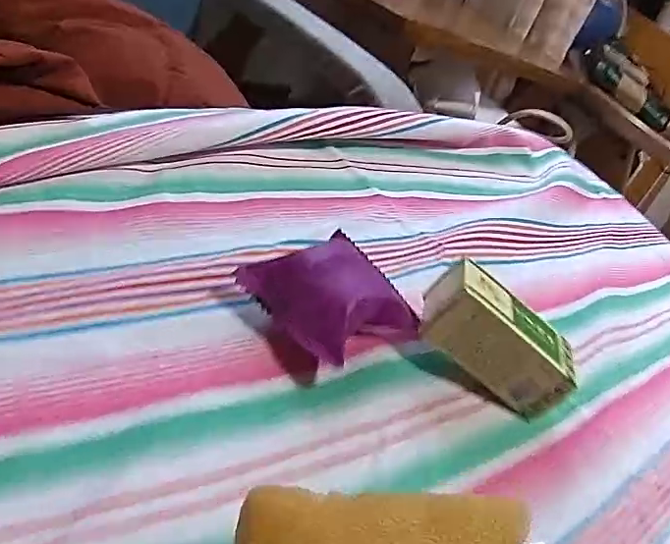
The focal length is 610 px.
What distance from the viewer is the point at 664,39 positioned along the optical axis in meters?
1.729

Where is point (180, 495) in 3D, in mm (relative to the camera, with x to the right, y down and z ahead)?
(-44, 65, 163)

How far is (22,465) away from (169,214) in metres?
0.145

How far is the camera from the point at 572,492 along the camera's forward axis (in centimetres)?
22.8

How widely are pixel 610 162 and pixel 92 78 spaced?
1.761 metres

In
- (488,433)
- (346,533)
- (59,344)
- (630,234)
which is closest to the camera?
(346,533)

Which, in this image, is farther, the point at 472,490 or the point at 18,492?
the point at 472,490

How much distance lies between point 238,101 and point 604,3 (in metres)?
1.562

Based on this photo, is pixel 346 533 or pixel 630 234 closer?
pixel 346 533

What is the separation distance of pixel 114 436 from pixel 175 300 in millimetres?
69

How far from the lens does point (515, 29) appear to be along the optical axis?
52.40 inches

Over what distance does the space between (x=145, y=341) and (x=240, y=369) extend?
0.116 feet

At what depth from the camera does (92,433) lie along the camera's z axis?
167 millimetres

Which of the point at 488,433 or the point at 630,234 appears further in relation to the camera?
the point at 630,234

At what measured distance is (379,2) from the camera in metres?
0.831

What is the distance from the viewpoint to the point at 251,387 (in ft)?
0.680

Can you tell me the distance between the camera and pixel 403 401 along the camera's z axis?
23.3 cm

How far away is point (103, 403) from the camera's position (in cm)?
17.7

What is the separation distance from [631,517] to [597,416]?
5.9 centimetres

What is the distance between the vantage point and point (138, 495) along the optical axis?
0.157 metres

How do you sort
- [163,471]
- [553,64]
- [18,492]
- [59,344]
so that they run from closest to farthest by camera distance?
[18,492] < [163,471] < [59,344] < [553,64]

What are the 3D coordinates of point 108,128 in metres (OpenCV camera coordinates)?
(-0.115, -0.079, 0.296)

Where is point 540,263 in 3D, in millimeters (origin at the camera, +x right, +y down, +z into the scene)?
(135, -9, 381)
